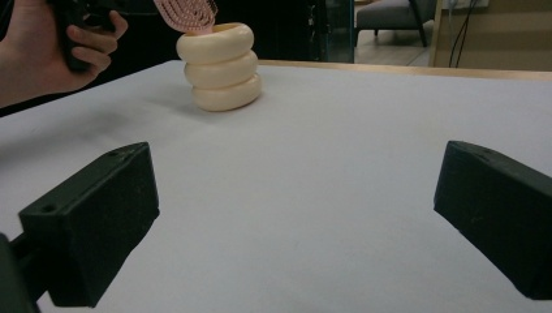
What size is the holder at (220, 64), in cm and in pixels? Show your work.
Real size ≈ 9.9 cm
Opposite edges: (212, 30), (231, 109)
Size in pixels = √((231 − 212)² + (109 − 30)²) = 81 px
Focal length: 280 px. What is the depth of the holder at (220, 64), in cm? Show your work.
Depth = focal length × real size / size in pixels = 280 × 9.9 / 81 = 34.2 cm
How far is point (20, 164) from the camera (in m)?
0.344
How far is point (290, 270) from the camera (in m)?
0.166
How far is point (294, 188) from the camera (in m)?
0.229
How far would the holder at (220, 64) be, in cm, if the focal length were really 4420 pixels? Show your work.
Depth = focal length × real size / size in pixels = 4420 × 9.9 / 81 = 540.2 cm
